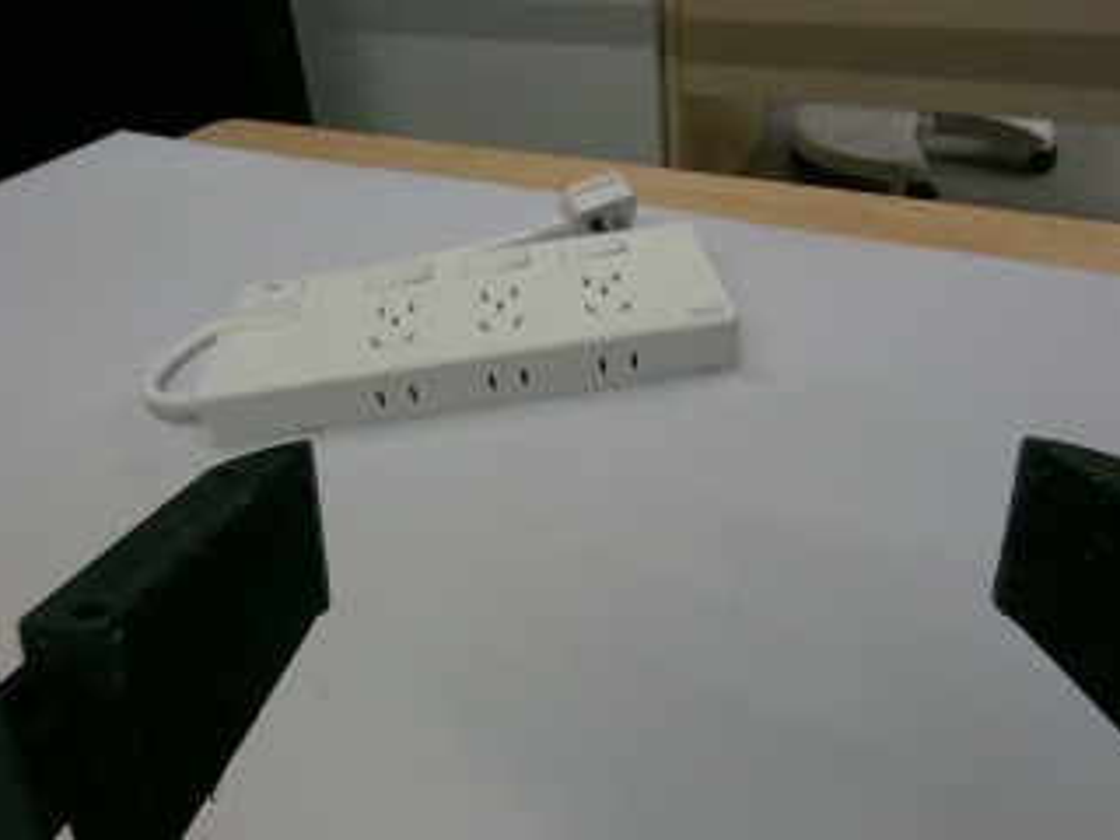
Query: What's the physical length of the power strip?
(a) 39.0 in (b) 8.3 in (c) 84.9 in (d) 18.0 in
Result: b
